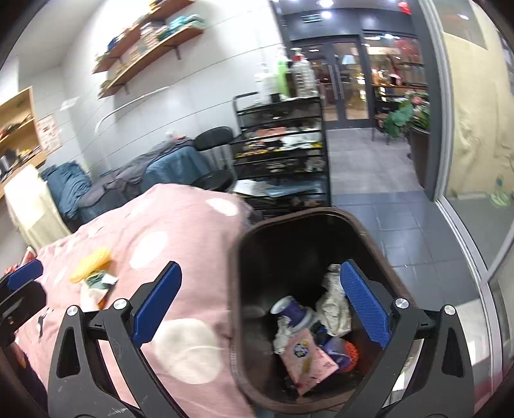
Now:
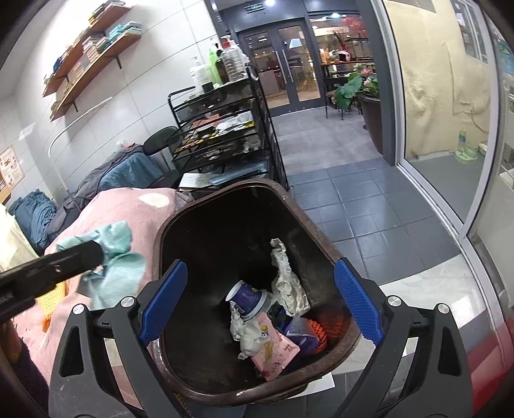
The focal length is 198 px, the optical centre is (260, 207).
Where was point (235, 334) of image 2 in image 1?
[279, 347]
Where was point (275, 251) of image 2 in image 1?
[330, 275]
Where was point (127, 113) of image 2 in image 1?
[181, 105]
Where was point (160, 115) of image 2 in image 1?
[215, 114]
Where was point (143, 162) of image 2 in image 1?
[192, 157]
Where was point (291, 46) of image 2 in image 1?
[344, 62]
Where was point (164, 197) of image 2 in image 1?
[232, 205]
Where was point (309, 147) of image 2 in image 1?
[354, 168]
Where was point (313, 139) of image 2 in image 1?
[358, 161]
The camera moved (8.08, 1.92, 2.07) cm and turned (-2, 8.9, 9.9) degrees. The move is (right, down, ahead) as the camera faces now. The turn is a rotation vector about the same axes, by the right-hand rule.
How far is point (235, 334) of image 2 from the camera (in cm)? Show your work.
In image 1: (279, 347)
Lens distortion: too large to triangulate
Depth by eye ~ 33.9 cm
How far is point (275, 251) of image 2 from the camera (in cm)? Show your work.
In image 1: (330, 275)
Lens distortion: too large to triangulate
Depth by eye ~ 39.1 cm
